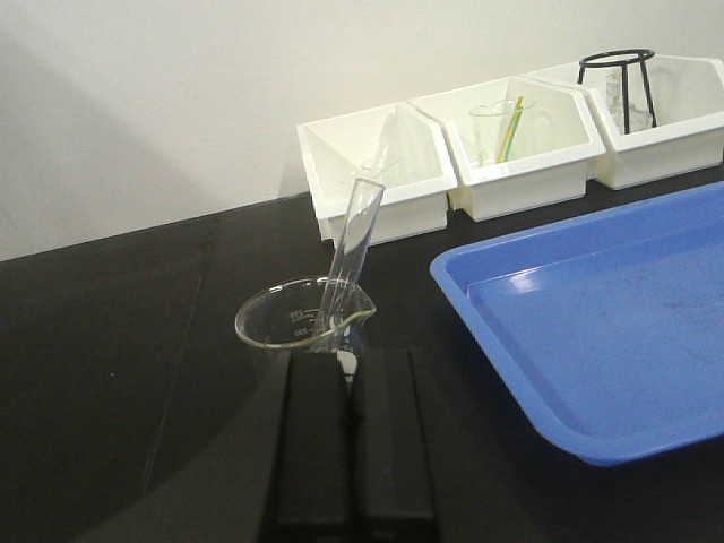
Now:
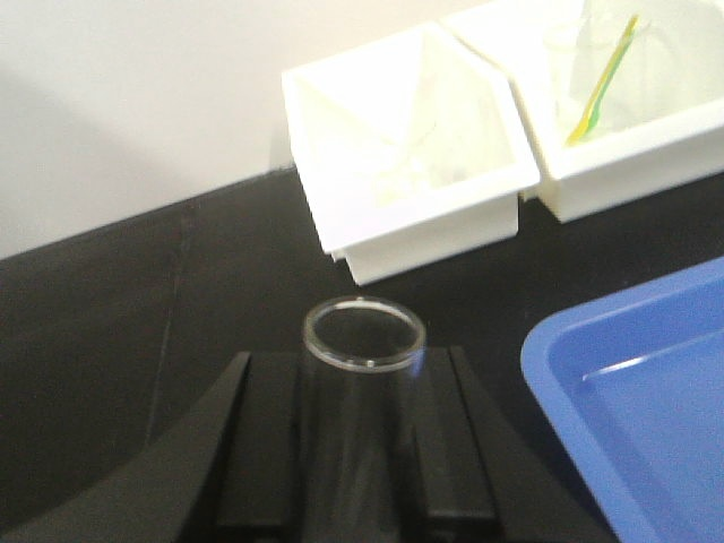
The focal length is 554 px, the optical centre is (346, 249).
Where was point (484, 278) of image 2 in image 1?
[421, 249]
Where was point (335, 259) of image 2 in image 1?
[324, 239]
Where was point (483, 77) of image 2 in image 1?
[427, 124]
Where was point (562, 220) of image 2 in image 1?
[476, 220]
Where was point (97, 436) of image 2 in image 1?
[152, 328]
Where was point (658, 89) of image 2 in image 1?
[544, 146]
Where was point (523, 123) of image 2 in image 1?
[450, 153]
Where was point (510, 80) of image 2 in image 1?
[443, 128]
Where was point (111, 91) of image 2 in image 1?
[174, 127]
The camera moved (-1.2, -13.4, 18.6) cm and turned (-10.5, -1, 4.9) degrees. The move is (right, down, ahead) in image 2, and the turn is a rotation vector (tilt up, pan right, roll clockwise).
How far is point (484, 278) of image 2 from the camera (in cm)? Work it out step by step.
Same point in image 1: (421, 249)
Lens distortion: small
Corrected for the turn = (421, 249) rotated by (10.5, 1, -4.9) degrees = (428, 139)
Parallax in y = 139 - 278 = -139 px
Pixels from centre = 139 - 249 = -110 px
Depth = (focal length * move down - pixels from centre * move ahead) / parallax = (554 * (-13.4) - (-110) * 18.6) / (-139) = (-7423.6 - (-2046)) / (-139) = -5377.6 / (-139) = 38.7 cm
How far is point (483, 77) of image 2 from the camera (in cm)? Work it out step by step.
Same point in image 1: (427, 124)
Lens distortion: small
Corrected for the turn = (427, 124) rotated by (10.5, 1, -4.9) degrees = (426, 3)
Parallax in y = 3 - 77 = -74 px
Pixels from centre = 3 - 249 = -246 px
Depth = (focal length * move down - pixels from centre * move ahead) / parallax = (554 * (-13.4) - (-246) * 18.6) / (-74) = (-7423.6 - (-4575.6)) / (-74) = -2848 / (-74) = 38.5 cm
